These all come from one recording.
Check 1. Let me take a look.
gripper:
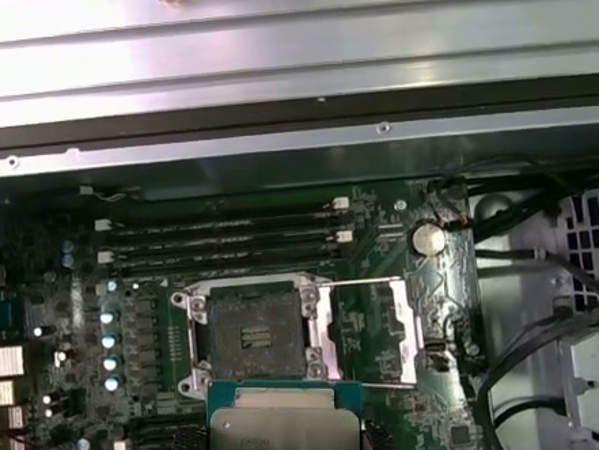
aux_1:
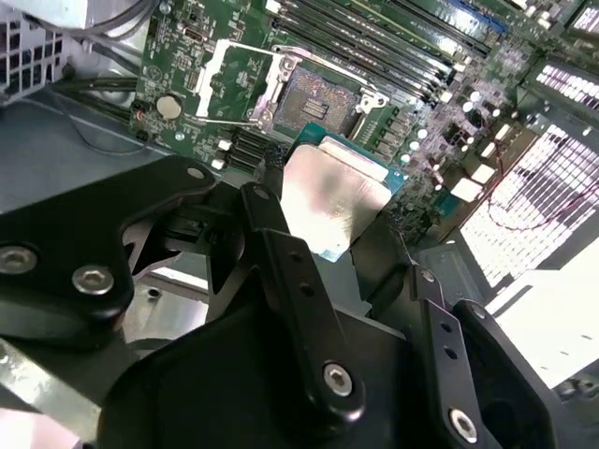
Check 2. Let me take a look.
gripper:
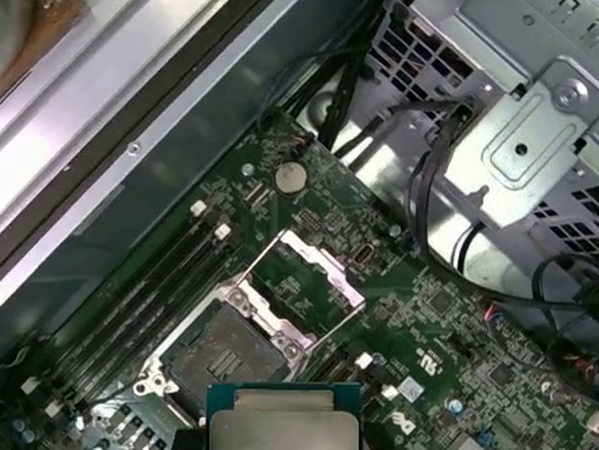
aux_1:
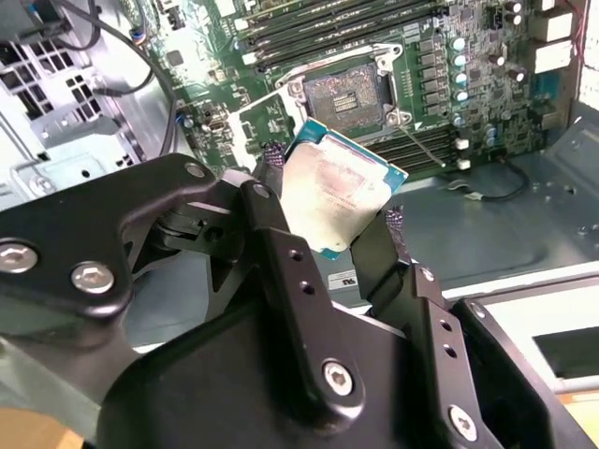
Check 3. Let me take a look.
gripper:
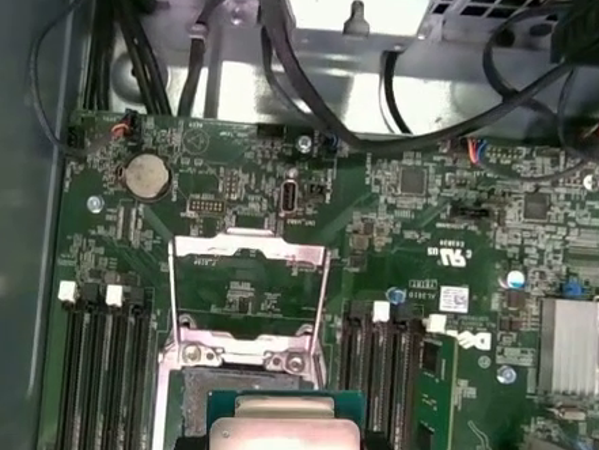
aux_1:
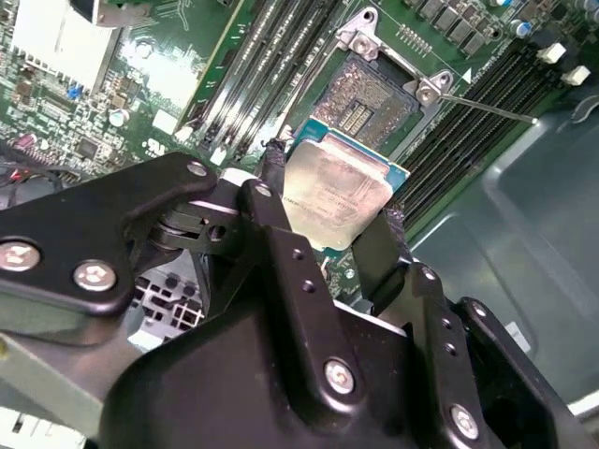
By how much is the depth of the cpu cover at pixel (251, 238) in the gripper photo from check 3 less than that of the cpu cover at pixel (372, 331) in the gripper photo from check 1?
9.8 centimeters
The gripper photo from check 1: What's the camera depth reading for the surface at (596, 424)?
approx. 26.5 centimeters
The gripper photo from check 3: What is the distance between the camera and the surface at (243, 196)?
approx. 24.9 centimeters
